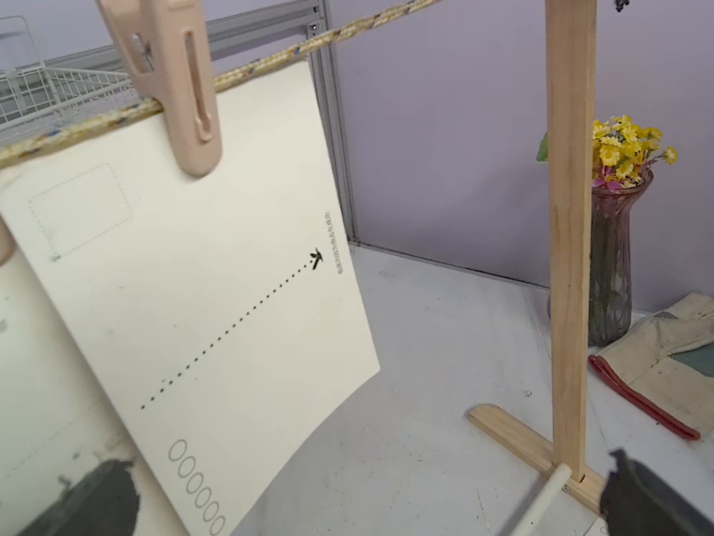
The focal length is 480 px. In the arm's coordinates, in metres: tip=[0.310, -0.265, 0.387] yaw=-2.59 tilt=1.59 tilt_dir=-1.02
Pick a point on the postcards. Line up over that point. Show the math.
Postcards: pixel (223, 300)
Where the gripper would land: below the picture
Error right in the picture ≈ -0.049 m
Error up in the picture ≈ 0.062 m
Picture right, in the arm's axes = (cos(yaw), sin(yaw)) = (cos(-2.59), sin(-2.59)) = (-0.852, -0.524)
Picture up, in the arm's axes = (-sin(yaw), cos(yaw)) = (0.524, -0.852)
Move = error right * picture right + error up * picture up = -0.049 * (-0.852, -0.524) + 0.062 * (0.524, -0.852) = (0.074, -0.027) m
New position = tip + move = (0.310, -0.265) + (0.074, -0.027) = (0.384, -0.292) m
Distance to move = sqrt(0.074^2 + (-0.027)^2) = 0.079 m
Lined up before the move (within 0.02 m)? 0.079 >= 0.02, so no
